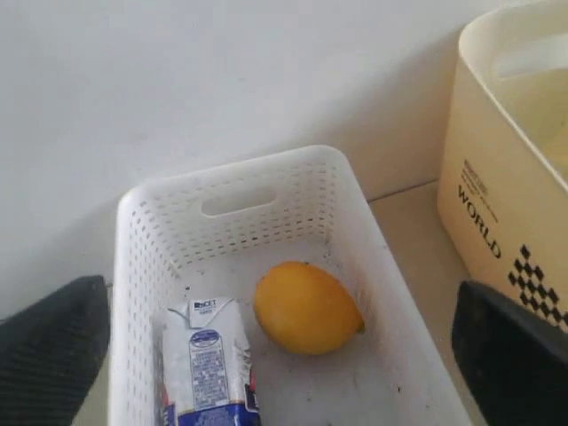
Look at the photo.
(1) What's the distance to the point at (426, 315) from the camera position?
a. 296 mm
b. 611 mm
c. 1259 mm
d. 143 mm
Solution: a. 296 mm
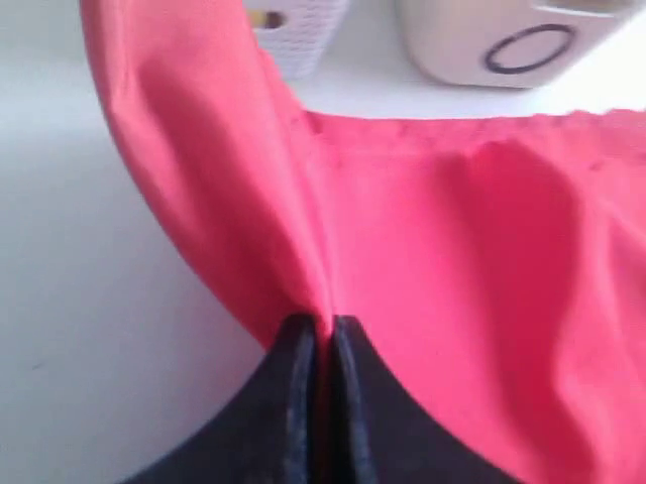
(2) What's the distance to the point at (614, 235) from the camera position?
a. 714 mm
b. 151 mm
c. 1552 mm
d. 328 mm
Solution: d. 328 mm
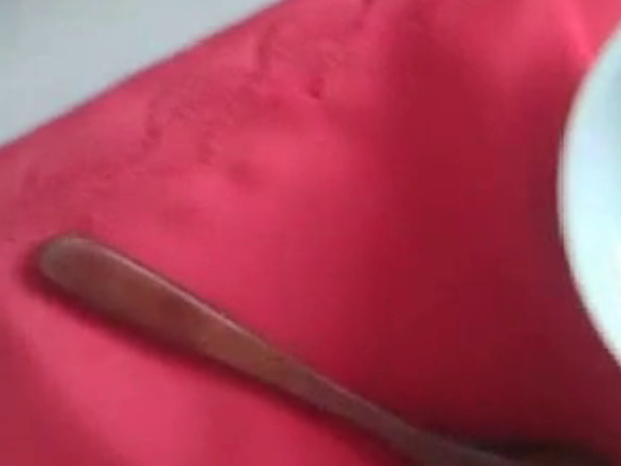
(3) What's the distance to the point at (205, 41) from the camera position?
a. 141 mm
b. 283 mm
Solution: b. 283 mm
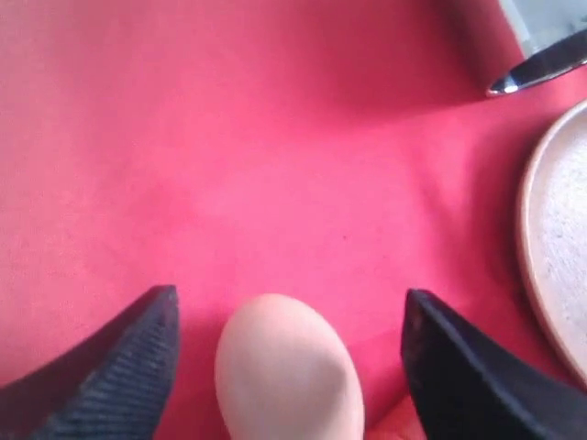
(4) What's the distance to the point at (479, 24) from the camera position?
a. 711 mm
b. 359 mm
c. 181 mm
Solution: c. 181 mm
